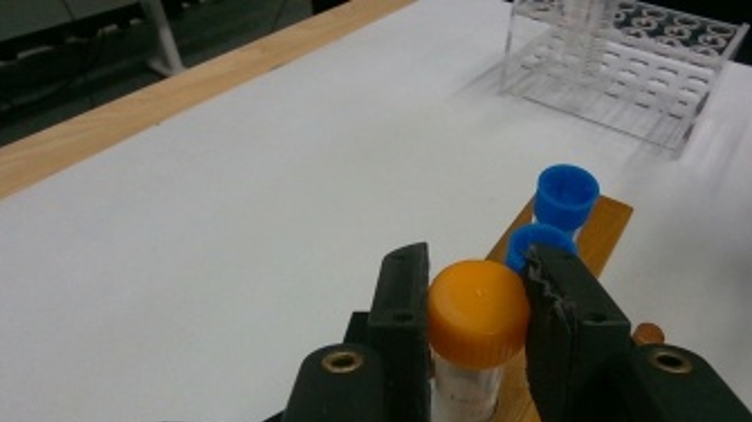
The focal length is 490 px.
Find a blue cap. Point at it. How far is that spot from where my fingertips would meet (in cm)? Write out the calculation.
Where the fingertips would meet: pixel (472, 302), depth ≈ 11.4 cm
Blue cap: pixel (569, 185), depth ≈ 13.2 cm
Forward = object depth − fingertip depth = 13.2 − 11.4 = 1.8 cm
Right of the fingertips ≈ 2.8 cm
Down from the fingertips ≈ -3.1 cm
Total distance = √(forward² + right² + down²) = √(1.8² + 2.8² + (-3.1)²) = 4.5 cm
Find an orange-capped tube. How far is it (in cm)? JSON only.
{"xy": [479, 308], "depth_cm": 9.0}
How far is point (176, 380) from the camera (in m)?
0.221
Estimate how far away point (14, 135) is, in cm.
140.1
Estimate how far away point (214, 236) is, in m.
0.285
